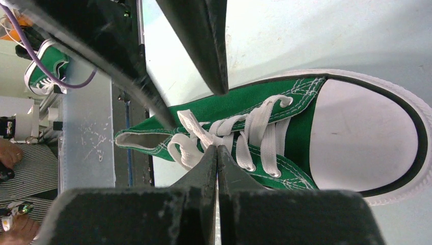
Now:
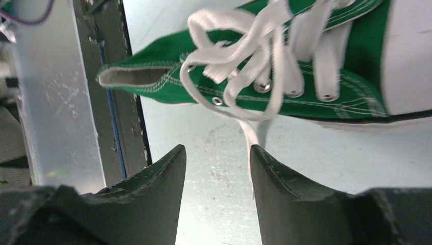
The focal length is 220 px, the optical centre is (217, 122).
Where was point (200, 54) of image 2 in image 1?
[179, 136]
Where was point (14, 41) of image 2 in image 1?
[65, 93]
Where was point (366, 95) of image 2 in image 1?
[299, 176]
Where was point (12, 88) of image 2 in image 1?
[57, 131]
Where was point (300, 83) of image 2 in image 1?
[251, 162]
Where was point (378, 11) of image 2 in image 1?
[307, 113]
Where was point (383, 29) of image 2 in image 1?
[309, 127]
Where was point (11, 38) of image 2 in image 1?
[63, 90]
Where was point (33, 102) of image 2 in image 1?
[70, 144]
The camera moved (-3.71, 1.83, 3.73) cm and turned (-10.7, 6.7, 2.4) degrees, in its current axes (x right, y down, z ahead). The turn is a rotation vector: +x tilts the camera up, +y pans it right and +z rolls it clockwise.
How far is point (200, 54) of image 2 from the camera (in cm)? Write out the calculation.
Match in image 1: (179, 136)
Lens distortion: small
With the camera's turn undone = (179, 136) rotated by (10.7, -6.7, -2.4) degrees = (151, 97)
Shift in x = 151 − 200 = -49 px
Pixels from centre = 151 − 217 = -66 px
Depth = (focal length × move right − pixels from centre × move ahead) / shift = (220 × (-3.71) − (-66) × 3.73) / (-49) = (-816.2 − (-246.18)) / (-49) = -570.02 / (-49) = 11.6 cm
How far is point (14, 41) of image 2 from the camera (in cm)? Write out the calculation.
Match in image 1: (65, 93)
Lens distortion: small
With the camera's turn undone = (65, 93) rotated by (10.7, -6.7, -2.4) degrees = (13, 53)
Shift in y = 53 − 41 = 12 px
Pixels from centre = 53 − 122 = -69 px
Depth = (focal length × move down − pixels from centre × move ahead) / shift = (220 × 1.83 − (-69) × 3.73) / 12 = (402.6 − (-257.37)) / 12 = 659.97 / 12 = 55.0 cm
